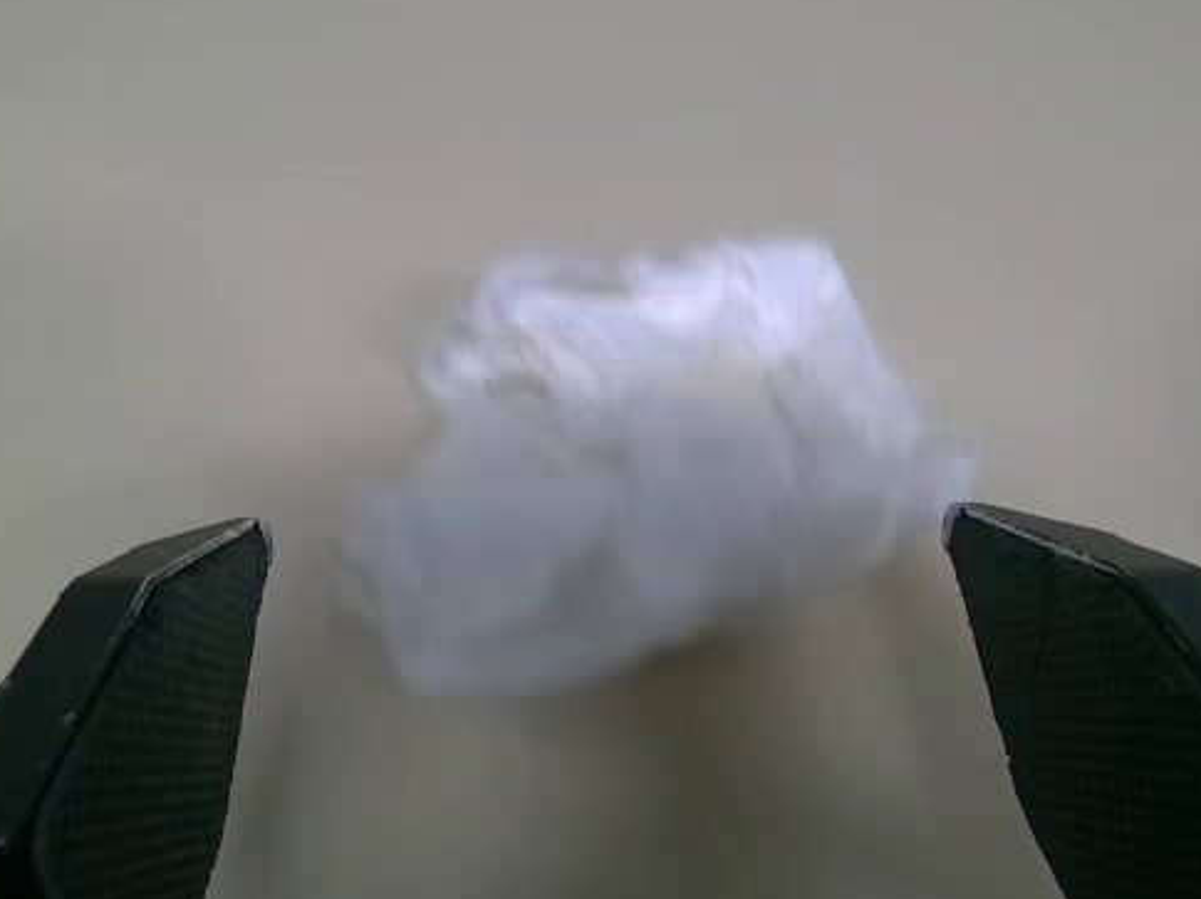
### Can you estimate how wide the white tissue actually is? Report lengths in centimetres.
7.8 centimeters

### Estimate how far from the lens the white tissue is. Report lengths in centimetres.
12.8 centimeters

